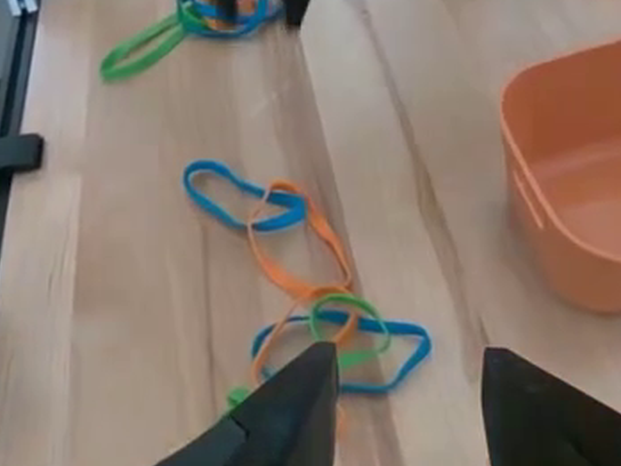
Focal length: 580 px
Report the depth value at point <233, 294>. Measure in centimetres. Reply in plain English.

The estimated depth of point <233, 294> from the camera is 27.8 centimetres.

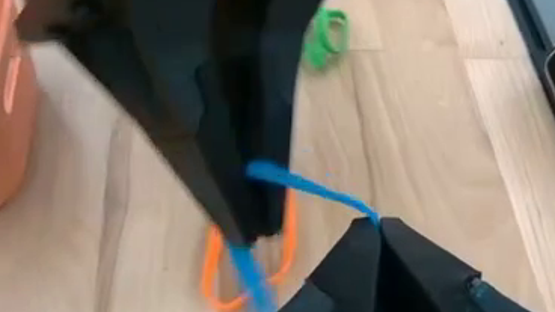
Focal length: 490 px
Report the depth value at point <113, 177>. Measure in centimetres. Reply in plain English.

The estimated depth of point <113, 177> from the camera is 22.2 centimetres.

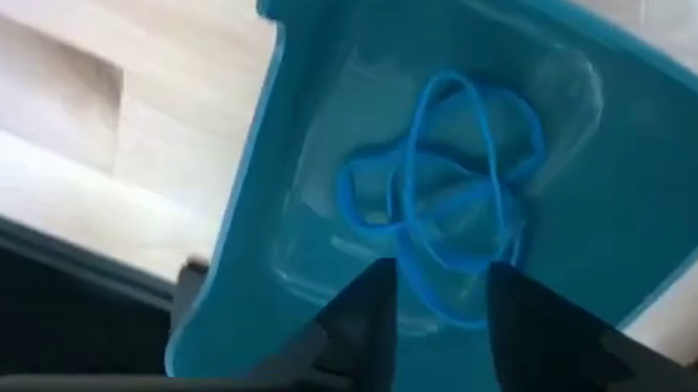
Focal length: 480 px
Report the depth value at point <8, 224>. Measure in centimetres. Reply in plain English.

The estimated depth of point <8, 224> from the camera is 22.2 centimetres.

